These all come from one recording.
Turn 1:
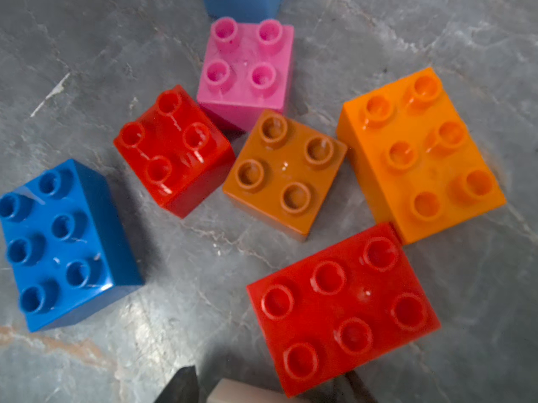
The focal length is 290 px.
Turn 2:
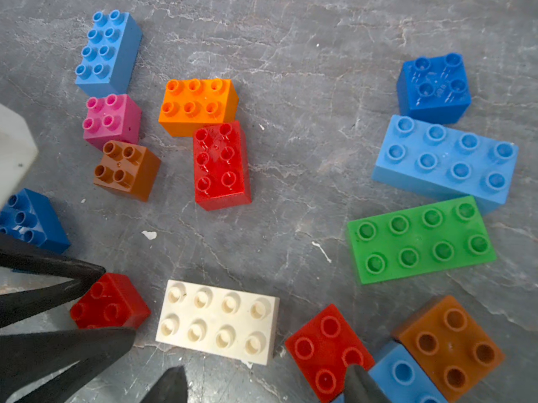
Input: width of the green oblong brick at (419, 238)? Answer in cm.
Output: Approximately 3.1 centimetres.
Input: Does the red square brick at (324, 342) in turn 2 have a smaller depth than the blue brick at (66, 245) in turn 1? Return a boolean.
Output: False
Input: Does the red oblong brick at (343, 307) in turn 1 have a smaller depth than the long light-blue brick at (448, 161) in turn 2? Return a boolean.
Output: True
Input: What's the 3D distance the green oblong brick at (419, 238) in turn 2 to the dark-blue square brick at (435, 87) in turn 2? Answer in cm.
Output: Approximately 8.0 centimetres.
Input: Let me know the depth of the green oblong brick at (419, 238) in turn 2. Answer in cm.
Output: Approximately 14.4 centimetres.
